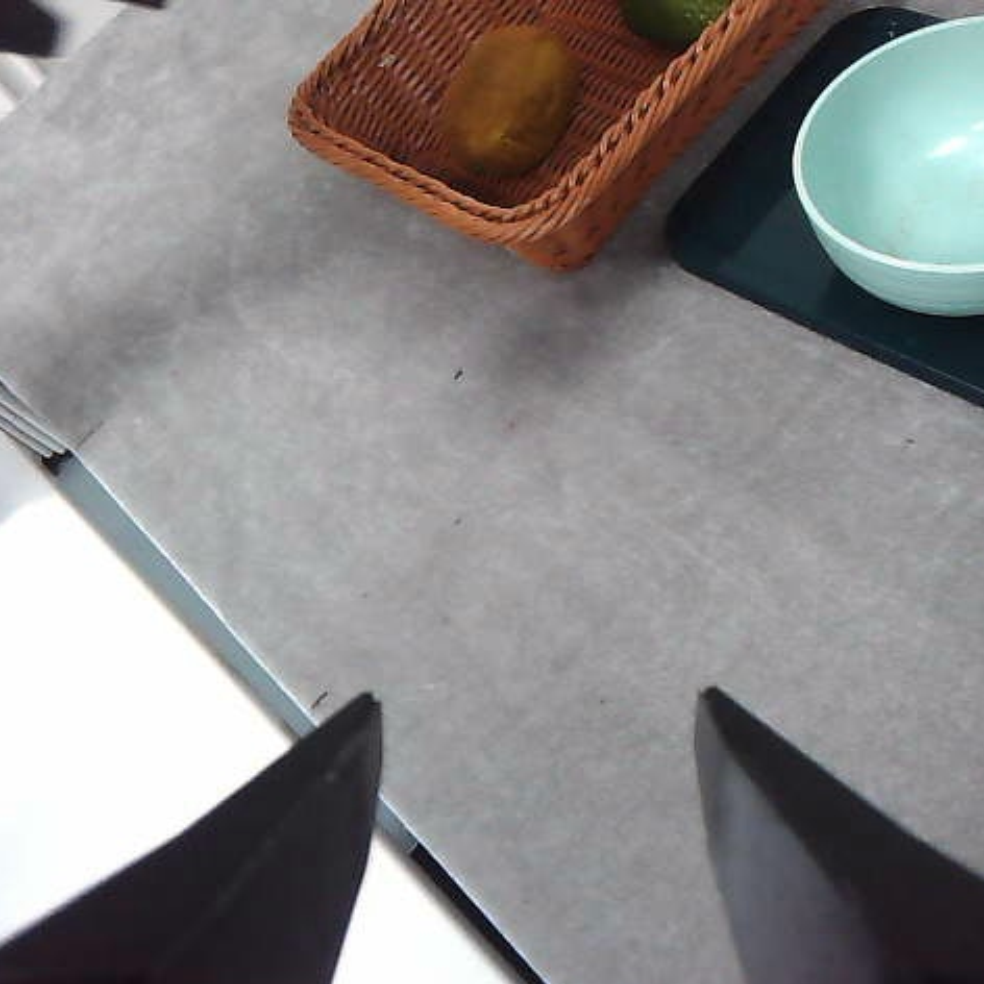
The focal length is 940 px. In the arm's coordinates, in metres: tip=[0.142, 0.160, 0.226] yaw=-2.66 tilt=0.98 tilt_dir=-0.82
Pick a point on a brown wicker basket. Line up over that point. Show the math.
Brown wicker basket: at (365, 109)
Going straight down, the gripper lands at: (779, 934)
Offset right in the picture ≈ -0.153 m
Offset up in the picture ≈ 0.391 m
Picture right, in the arm's axes = (cos(yaw), sin(yaw)) = (cos(-2.66), sin(-2.66)) = (-0.886, -0.463)
Picture up, in the arm's axes = (-sin(yaw), cos(yaw)) = (0.463, -0.886)
Move = offset right × picture right + offset up × picture up = -0.153 × (-0.886, -0.463) + 0.391 × (0.463, -0.886) = (0.317, -0.276) m
Goal = tip + move = (0.142, 0.160) + (0.317, -0.276) = (0.459, -0.116) m
Length of the move = √(0.317² + (-0.276)²) = 0.420 m
Already lined up (within 0.02 m)? 0.420 ≥ 0.02, so no
